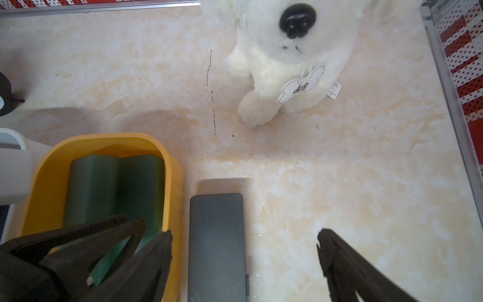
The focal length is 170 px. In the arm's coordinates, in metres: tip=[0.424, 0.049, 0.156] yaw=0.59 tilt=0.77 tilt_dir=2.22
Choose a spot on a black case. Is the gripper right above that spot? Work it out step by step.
Black case: at (216, 235)
Where the gripper would land: (249, 222)
Error right in the image ≈ -0.040 m
Error up in the image ≈ -0.013 m
Image right, in the arm's axes = (cos(yaw), sin(yaw)) = (cos(0.59), sin(0.59)) = (0.831, 0.556)
Image up, in the arm's axes = (-sin(yaw), cos(yaw)) = (-0.556, 0.831)
Move = error right × image right + error up × image up = -0.040 × (0.831, 0.556) + (-0.013) × (-0.556, 0.831) = (-0.026, -0.033) m
New position = tip + move = (0.424, 0.049) + (-0.026, -0.033) = (0.398, 0.016) m
Length of the move = √((-0.026)² + (-0.033)²) = 0.042 m
Lined up (within 0.02 m)? 0.042 ≥ 0.02, so no
